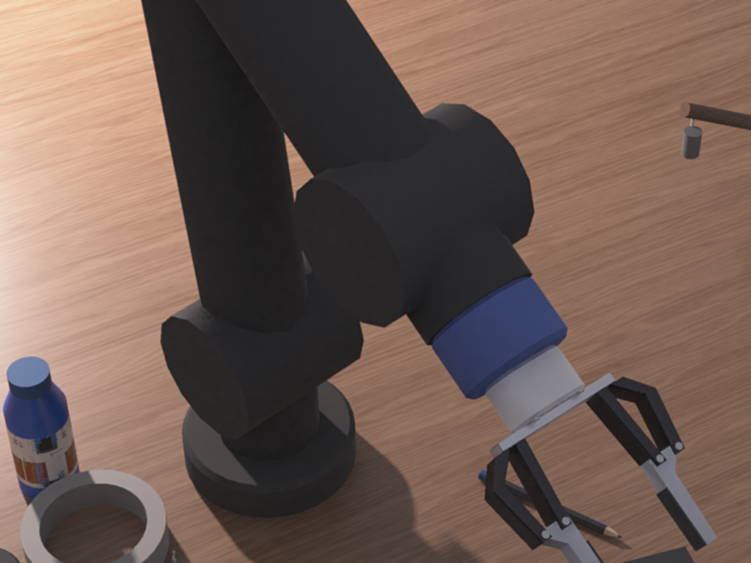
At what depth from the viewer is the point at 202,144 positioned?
1131 mm

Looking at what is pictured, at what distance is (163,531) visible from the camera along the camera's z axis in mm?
1269

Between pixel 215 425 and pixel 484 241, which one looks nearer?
pixel 484 241

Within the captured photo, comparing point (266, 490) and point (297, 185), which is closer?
point (266, 490)

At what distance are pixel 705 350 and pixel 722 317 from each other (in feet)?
0.138

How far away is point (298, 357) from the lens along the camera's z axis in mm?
1233

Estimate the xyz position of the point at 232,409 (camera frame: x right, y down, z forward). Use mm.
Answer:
(-97, 87, 1234)

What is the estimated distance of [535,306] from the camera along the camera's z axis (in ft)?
3.390

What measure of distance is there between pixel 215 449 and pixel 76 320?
0.712 ft

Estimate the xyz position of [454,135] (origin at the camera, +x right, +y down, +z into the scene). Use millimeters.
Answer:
(46, -85, 1052)

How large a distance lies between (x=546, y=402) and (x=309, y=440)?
320 millimetres

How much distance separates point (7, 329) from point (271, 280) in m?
0.345

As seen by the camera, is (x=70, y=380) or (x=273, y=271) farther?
(x=70, y=380)

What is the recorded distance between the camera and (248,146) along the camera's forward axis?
3.728 ft

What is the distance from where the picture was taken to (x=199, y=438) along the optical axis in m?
1.319

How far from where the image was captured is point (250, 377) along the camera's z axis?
1.212 meters

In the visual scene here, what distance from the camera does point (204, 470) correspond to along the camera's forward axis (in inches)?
51.11
